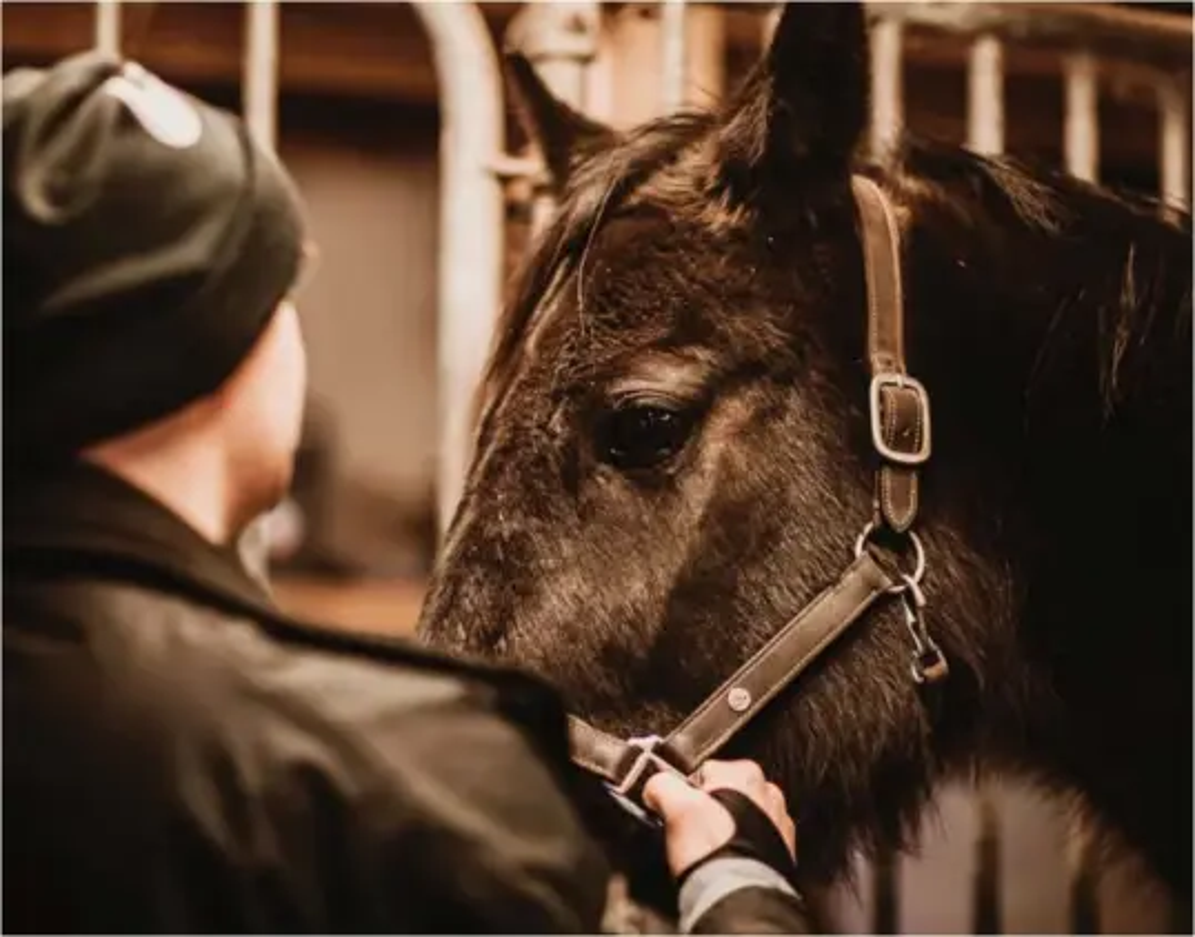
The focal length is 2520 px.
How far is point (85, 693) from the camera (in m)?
1.09
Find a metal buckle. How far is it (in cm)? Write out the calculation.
Location: (880, 418)
Endpoints: (889, 371), (907, 465)
Apparent size = √((907 − 889)² + (465 − 371)²) = 96 px
Actual size ≈ 5.5 cm
Distance from the camera = focal length × actual size ÷ apparent size = 2520 × 5.5 ÷ 96 = 144.4 cm
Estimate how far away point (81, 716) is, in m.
1.09
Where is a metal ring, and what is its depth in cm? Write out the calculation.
Location: (918, 558)
Endpoints: (862, 531), (922, 576)
Apparent size = √((922 − 862)² + (576 − 531)²) = 75 px
Actual size ≈ 4.3 cm
Distance from the camera = focal length × actual size ÷ apparent size = 2520 × 4.3 ÷ 75 = 144.5 cm
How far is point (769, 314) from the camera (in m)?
1.49
